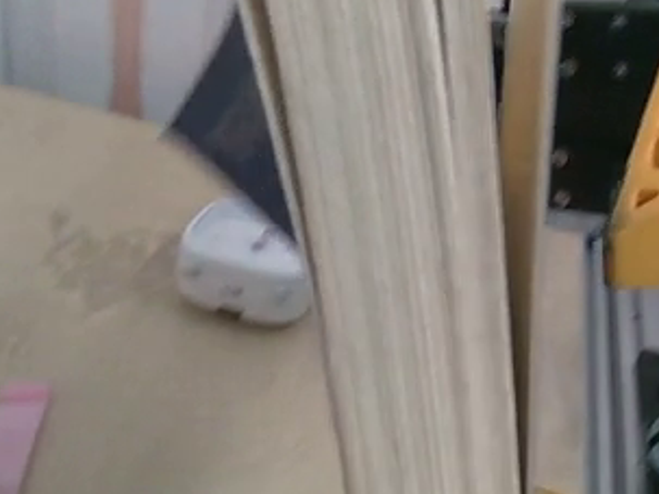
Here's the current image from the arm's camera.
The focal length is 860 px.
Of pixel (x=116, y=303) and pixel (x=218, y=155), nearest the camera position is pixel (x=218, y=155).
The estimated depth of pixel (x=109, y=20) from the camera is 787 mm.
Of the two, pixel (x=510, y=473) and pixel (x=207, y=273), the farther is pixel (x=207, y=273).
